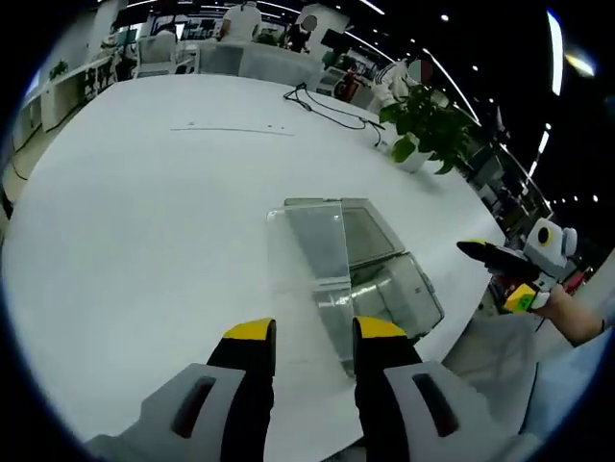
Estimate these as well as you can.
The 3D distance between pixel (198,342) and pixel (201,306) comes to 3.7 centimetres.
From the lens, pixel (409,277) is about 27.4 centimetres away.
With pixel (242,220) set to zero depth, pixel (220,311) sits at -7.8 centimetres.
